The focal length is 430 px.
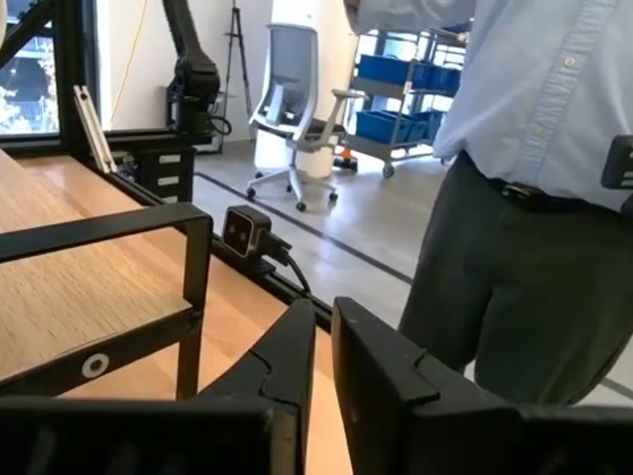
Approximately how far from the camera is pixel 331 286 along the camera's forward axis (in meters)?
2.028

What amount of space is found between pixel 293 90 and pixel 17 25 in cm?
221.3

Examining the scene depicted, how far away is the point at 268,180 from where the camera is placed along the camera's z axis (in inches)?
122.84

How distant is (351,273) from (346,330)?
2099mm

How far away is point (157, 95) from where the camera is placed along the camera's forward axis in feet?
10.240

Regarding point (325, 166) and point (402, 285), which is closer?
point (402, 285)

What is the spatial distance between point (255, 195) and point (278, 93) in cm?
71.4

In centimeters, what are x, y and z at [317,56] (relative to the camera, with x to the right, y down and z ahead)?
(-0.1, -103.9, 245.7)

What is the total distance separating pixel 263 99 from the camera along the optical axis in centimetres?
285.3

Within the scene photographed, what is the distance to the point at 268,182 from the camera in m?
3.304

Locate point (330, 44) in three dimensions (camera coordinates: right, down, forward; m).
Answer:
(0.080, -1.192, 2.652)

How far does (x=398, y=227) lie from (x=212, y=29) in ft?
6.757

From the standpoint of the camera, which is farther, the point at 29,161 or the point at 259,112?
the point at 259,112

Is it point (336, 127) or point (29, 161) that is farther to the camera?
point (336, 127)

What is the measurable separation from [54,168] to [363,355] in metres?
0.710

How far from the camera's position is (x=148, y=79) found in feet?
9.999

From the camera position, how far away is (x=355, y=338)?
0.282ft

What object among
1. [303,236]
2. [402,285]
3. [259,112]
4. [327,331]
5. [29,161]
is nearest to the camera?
[327,331]

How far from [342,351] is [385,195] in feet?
11.274

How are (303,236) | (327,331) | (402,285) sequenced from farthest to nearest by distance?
(303,236) → (402,285) → (327,331)

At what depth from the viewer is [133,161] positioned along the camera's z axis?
0.774 metres

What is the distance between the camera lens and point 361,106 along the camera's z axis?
342.7 centimetres

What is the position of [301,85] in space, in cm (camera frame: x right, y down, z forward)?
(-9.8, -93.3, 262.2)
